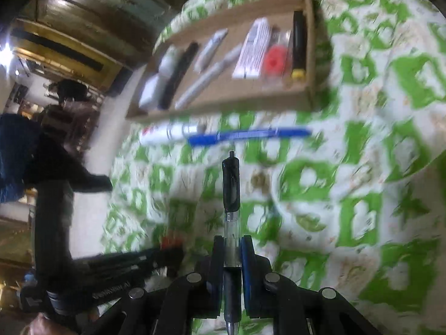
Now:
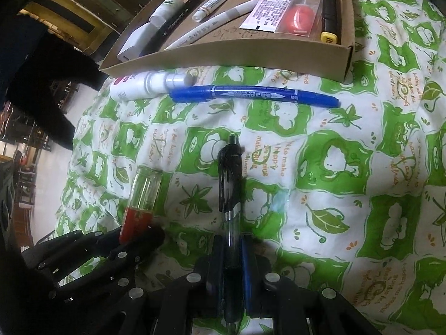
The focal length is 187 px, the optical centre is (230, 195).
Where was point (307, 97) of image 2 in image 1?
[286, 132]
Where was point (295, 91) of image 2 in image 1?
[276, 130]
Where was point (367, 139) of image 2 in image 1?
[331, 157]
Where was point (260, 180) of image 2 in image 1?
[258, 199]
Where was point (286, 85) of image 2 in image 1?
[271, 124]
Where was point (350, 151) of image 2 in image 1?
[319, 169]
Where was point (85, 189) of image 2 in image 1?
[128, 219]
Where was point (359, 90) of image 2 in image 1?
[325, 116]
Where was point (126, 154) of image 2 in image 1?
[161, 190]
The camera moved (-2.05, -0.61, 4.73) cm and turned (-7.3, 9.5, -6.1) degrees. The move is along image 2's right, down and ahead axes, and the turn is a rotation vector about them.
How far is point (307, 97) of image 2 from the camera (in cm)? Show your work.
In image 1: (286, 132)
Lens distortion: too large to triangulate
Depth: about 10.4 cm
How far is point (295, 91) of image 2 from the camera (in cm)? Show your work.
In image 1: (276, 130)
Lens distortion: too large to triangulate
Depth: about 10.6 cm
